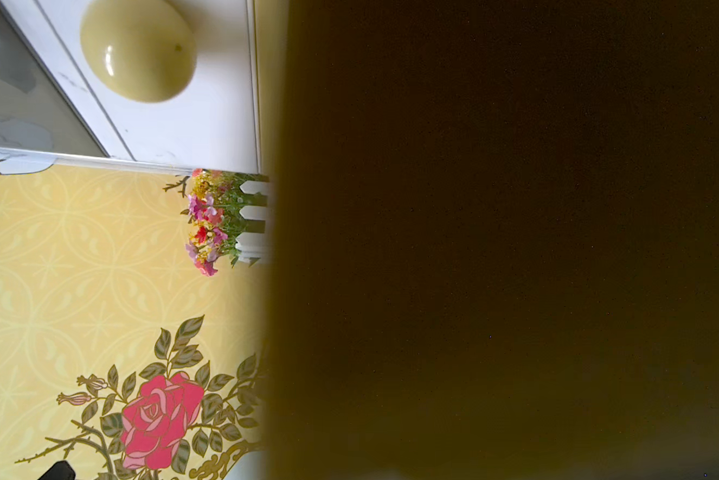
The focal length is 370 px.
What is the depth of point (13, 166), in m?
0.66
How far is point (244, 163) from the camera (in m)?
0.19
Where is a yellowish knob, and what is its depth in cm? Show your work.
Position in the image: (135, 36)
Edges: (102, 81), (174, 9)
Size in pixels = sqrt((174 - 102)**2 + (81 - 9)**2) = 102 px
Physical size ~ 2.8 cm
Depth = focal length * physical size / size in pixels = 370 * 2.8 / 102 = 10.2 cm
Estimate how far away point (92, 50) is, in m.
0.10
